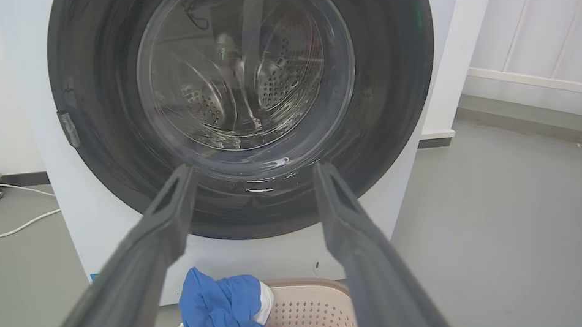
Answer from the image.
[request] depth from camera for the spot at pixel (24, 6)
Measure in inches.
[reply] 12.2
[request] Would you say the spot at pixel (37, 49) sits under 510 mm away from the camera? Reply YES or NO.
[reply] YES
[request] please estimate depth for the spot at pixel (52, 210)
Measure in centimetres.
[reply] 88.7
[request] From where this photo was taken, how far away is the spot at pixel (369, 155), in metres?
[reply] 0.481
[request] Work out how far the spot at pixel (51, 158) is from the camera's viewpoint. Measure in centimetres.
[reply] 40.4
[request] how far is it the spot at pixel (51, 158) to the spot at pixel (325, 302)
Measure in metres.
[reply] 0.512
